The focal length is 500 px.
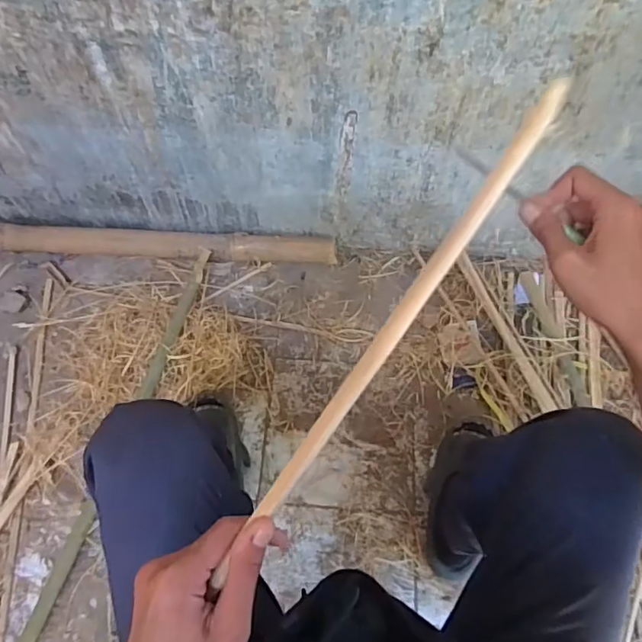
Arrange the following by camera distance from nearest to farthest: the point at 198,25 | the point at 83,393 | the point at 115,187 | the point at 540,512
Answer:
the point at 540,512
the point at 198,25
the point at 83,393
the point at 115,187

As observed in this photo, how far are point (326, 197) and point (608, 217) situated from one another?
30.52 inches

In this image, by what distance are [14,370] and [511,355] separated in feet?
3.564

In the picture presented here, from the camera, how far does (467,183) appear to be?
1022 mm

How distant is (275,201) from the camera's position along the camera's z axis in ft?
3.673

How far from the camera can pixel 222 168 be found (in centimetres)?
104.9

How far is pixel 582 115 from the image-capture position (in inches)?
33.92

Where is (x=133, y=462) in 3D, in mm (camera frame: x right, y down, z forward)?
(-171, 129, 456)

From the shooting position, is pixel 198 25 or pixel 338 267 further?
pixel 338 267

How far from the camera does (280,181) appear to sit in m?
1.059

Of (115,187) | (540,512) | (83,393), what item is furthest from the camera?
(115,187)

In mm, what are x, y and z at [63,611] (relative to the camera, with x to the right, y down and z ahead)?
(-465, 524, 903)

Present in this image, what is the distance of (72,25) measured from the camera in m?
0.788

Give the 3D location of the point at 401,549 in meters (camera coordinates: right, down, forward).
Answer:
(0.151, 0.429, 0.940)

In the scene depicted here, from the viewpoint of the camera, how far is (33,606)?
0.915 meters

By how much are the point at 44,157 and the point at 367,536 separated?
1.011m

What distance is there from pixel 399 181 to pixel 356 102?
0.699ft

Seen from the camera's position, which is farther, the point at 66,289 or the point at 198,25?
the point at 66,289

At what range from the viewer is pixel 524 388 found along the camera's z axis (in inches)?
41.19

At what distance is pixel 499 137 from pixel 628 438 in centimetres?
64.6

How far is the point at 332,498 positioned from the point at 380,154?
0.681 m

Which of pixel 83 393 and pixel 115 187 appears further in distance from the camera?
pixel 115 187

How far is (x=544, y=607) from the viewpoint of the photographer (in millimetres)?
465
